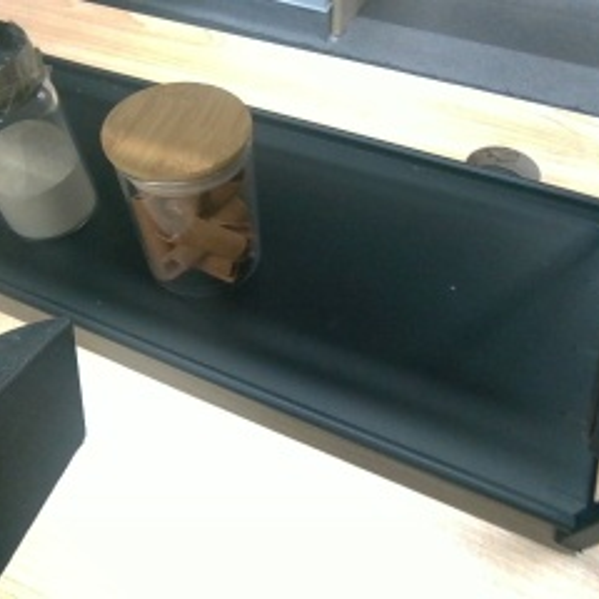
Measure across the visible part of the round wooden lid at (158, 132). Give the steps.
Actual size ≈ 6.6 cm
Opposite edges: (103, 132), (250, 132)
Size in the image = 250 − 103 = 147 px
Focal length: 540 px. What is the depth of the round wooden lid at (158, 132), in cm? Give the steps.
Distance from the camera = focal length × actual size / size in the image = 540 × 6.6 / 147 = 24.2 cm
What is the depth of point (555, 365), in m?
0.267
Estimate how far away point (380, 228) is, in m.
0.321
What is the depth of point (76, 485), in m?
0.252
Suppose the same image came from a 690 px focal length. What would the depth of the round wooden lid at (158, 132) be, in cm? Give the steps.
Distance from the camera = focal length × actual size / size in the image = 690 × 6.6 / 147 = 31.0 cm
